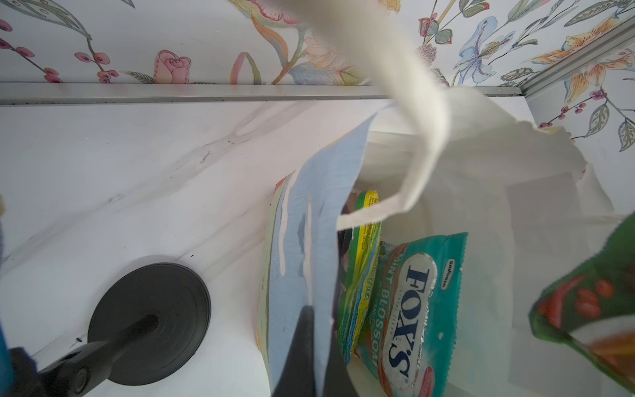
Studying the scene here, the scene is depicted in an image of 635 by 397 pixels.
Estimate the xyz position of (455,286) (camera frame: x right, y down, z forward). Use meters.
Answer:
(0.108, 0.067, 0.169)

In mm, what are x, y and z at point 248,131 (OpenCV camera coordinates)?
(-103, -89, 345)

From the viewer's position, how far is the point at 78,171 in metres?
0.266

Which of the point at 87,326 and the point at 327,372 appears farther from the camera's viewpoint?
the point at 87,326

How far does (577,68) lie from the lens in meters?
0.576

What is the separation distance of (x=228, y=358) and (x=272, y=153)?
260 mm

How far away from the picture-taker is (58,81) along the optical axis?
298 millimetres

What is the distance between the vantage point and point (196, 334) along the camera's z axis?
0.845 ft

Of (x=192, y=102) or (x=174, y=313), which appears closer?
(x=174, y=313)

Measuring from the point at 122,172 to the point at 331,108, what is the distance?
0.326 meters

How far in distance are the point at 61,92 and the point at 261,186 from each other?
0.283m

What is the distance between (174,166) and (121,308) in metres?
0.163

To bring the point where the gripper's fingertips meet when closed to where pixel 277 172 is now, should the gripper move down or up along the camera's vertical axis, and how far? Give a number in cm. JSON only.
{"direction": "up", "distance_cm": 8.2}

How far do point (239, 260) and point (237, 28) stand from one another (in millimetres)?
291

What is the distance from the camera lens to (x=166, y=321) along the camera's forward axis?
24.7 cm

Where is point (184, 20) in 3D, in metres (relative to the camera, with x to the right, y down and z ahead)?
(-0.159, -0.198, 0.271)

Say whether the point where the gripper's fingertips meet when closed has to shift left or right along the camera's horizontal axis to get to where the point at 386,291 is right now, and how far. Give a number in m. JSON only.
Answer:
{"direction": "right", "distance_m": 0.062}

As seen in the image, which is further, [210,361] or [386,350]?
[210,361]

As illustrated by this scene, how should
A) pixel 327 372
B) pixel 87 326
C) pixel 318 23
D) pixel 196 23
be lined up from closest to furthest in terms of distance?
1. pixel 327 372
2. pixel 87 326
3. pixel 196 23
4. pixel 318 23

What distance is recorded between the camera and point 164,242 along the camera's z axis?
0.906 ft

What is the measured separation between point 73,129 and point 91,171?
0.185ft

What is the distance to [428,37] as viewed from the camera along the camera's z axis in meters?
0.414

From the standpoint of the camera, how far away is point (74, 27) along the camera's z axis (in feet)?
0.812

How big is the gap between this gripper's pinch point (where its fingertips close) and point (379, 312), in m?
0.119

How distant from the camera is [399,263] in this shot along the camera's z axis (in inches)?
7.57

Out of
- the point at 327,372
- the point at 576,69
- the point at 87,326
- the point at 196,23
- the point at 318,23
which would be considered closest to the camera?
the point at 327,372

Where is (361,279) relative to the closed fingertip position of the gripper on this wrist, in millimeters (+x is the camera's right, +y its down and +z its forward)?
(40, 15, 88)
